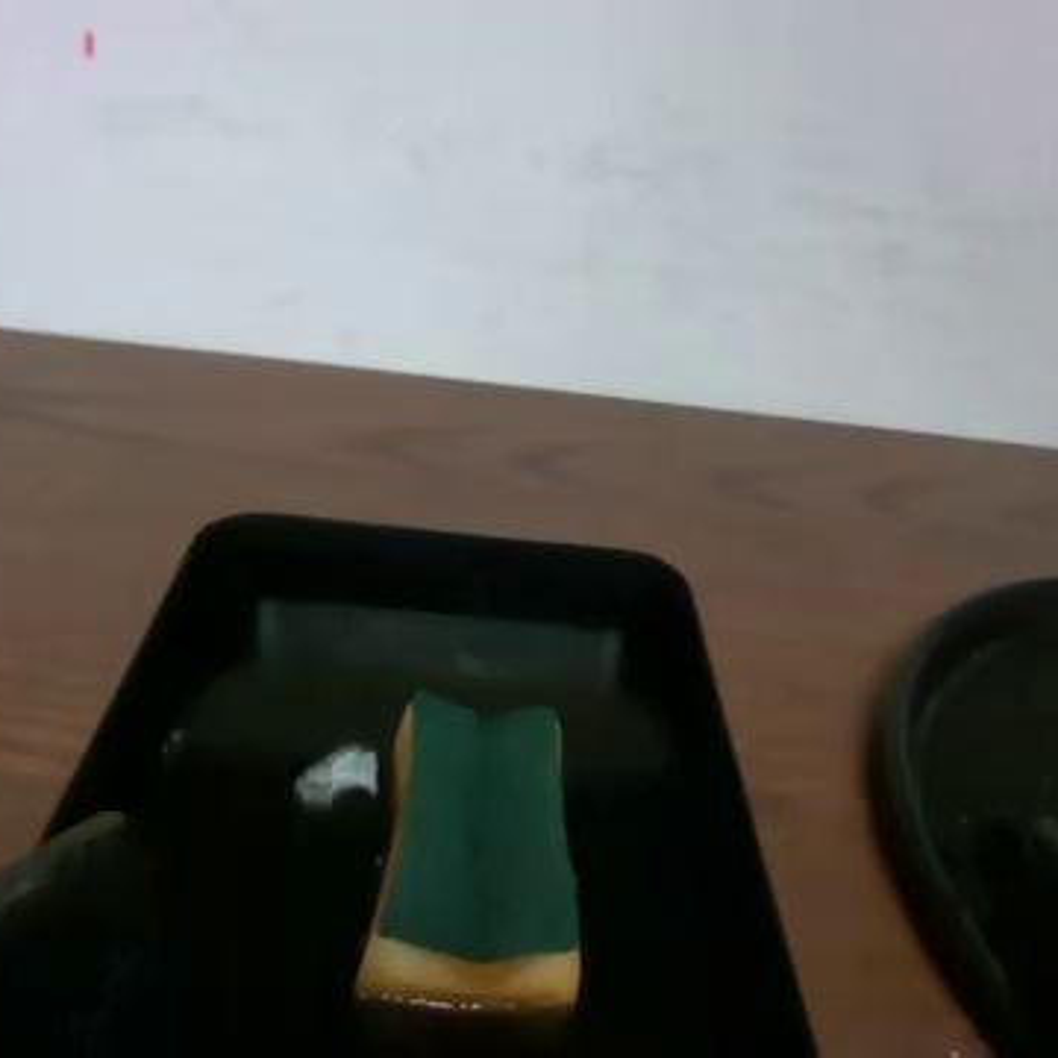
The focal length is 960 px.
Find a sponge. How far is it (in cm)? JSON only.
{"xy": [471, 950], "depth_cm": 24.1}
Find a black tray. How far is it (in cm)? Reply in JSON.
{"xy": [327, 615], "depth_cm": 37.7}
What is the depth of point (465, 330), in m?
0.602
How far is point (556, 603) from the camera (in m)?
0.386
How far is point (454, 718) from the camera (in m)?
0.297
